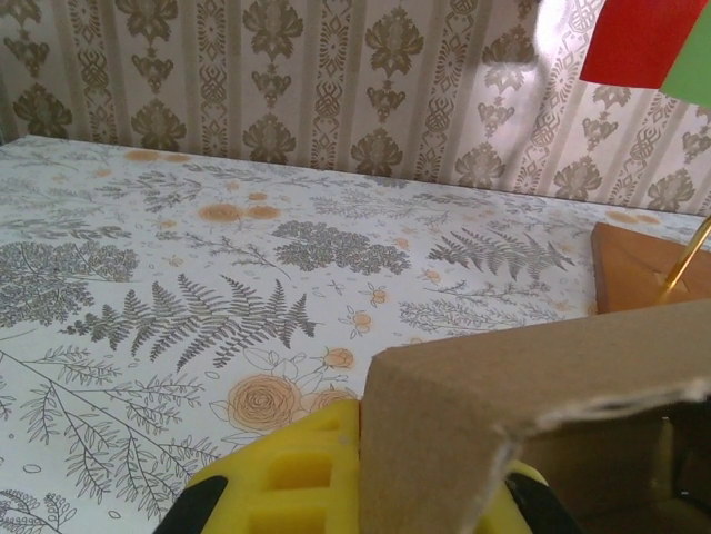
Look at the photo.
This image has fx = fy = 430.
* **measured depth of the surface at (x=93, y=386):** 23.5 centimetres
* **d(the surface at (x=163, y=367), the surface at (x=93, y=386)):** 3.6 centimetres
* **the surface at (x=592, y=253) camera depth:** 45.7 centimetres
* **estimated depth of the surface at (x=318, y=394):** 25.2 centimetres
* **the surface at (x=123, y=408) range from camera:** 22.6 centimetres
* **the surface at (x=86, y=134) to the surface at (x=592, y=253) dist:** 62.8 centimetres
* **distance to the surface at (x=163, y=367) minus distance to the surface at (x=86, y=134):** -30.0 centimetres
